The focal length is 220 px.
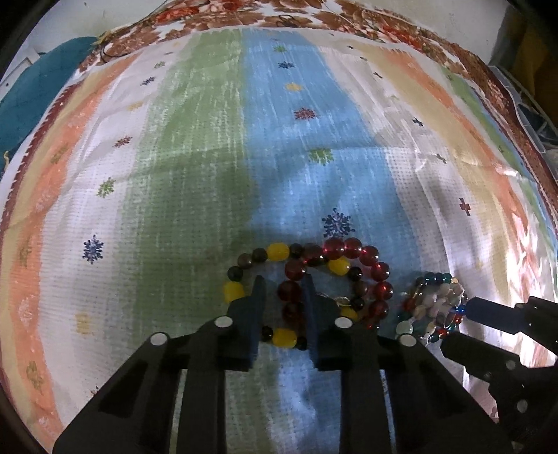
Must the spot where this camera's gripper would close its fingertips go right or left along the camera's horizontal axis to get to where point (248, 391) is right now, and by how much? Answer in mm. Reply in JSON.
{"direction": "left", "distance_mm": 19}

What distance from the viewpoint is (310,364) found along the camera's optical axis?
4.19 inches

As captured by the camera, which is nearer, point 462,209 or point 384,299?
point 384,299

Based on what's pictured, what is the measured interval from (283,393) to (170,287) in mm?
93

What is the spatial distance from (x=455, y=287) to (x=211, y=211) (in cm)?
18.8

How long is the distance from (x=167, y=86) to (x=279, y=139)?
17.4 cm

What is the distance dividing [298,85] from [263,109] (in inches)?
2.53

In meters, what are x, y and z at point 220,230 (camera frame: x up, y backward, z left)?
(0.000, -0.135, 0.040)

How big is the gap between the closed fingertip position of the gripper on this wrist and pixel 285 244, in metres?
0.026

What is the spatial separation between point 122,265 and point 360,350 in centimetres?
14.8

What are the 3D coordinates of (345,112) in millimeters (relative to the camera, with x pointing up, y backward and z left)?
(120, -188, -64)

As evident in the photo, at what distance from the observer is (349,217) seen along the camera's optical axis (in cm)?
14.5

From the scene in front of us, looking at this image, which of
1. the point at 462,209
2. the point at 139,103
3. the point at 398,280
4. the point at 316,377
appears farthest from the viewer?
the point at 139,103

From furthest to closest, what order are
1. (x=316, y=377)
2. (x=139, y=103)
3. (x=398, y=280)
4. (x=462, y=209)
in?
(x=139, y=103)
(x=462, y=209)
(x=398, y=280)
(x=316, y=377)

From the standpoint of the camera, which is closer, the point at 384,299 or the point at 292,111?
the point at 384,299

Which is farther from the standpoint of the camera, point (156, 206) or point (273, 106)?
point (273, 106)

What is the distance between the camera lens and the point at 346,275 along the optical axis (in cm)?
12.9

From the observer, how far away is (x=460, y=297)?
117 millimetres

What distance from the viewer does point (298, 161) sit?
0.523 feet

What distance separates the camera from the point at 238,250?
13.2cm

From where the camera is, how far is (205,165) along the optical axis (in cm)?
15.2

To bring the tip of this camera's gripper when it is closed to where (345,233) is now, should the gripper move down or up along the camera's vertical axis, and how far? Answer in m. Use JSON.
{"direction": "up", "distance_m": 0.033}

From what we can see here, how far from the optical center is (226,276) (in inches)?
4.89

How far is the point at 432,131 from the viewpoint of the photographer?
0.195m

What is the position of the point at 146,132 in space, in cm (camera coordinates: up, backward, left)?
(9.6, -16.4, 13.3)

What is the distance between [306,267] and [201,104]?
7.36 inches

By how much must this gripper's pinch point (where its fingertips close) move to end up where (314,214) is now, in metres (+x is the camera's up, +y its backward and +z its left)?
(0.045, -0.013, -0.022)
